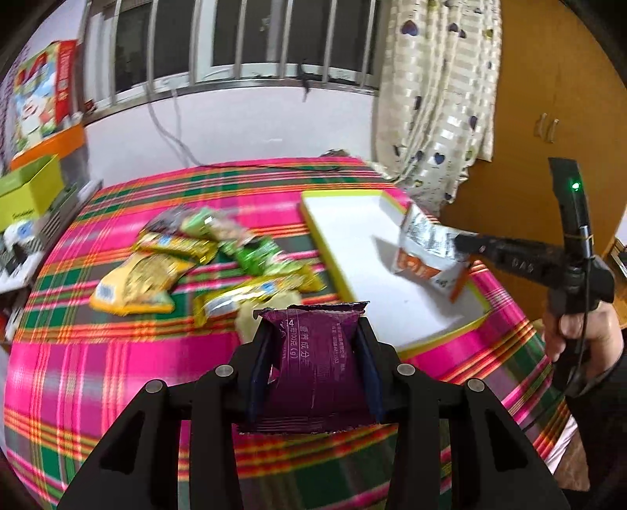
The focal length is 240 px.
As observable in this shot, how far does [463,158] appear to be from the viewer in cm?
75.9

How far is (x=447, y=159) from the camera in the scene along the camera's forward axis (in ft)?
2.529

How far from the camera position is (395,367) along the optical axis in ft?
0.251

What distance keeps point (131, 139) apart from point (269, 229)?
63.8 cm

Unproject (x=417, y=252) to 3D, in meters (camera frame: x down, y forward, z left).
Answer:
(-0.012, 0.250, -0.118)

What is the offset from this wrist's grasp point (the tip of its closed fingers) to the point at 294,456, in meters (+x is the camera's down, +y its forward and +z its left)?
(0.108, 0.007, 0.012)

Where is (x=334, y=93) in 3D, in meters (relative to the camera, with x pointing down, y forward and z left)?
(-0.560, 0.646, -0.074)

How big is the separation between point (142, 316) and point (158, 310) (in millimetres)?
35

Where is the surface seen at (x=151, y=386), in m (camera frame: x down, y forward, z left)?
(0.042, 0.061, 0.055)

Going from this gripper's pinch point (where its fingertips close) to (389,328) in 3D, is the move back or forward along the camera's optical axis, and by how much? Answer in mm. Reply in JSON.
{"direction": "forward", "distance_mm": 98}

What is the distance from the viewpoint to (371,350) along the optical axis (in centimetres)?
8.6

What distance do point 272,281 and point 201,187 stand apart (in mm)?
326

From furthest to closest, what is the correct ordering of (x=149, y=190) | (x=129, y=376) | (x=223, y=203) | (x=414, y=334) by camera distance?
(x=149, y=190), (x=223, y=203), (x=414, y=334), (x=129, y=376)

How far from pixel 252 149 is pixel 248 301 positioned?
2.105 ft

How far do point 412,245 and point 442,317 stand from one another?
0.090 metres

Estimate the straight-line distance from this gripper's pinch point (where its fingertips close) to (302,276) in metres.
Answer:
0.126

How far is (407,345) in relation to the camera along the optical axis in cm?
21.6

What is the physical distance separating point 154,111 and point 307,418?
823mm

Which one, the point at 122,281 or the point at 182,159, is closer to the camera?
the point at 122,281

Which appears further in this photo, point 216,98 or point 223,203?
point 216,98

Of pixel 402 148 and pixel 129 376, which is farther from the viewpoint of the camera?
pixel 402 148

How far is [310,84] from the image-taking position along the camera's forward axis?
2.002 ft

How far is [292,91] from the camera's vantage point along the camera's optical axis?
611mm

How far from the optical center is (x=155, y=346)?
0.615ft

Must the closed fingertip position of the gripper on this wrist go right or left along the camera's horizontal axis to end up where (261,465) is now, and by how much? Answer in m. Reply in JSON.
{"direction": "left", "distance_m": 0.037}

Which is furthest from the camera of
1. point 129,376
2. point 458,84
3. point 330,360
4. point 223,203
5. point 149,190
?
point 458,84

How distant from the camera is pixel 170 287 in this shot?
24.4cm
